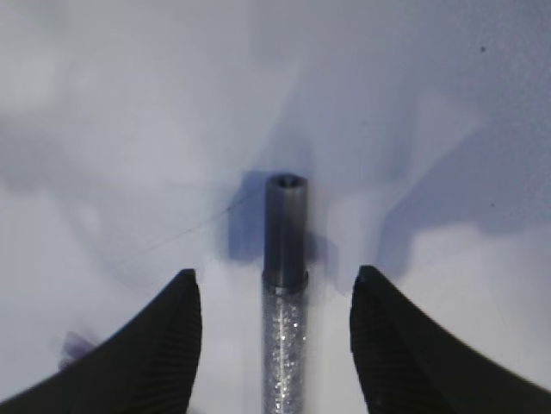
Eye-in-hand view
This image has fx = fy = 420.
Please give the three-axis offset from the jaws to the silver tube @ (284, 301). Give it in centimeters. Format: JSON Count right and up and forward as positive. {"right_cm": 0.3, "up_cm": -0.6, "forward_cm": -0.3}
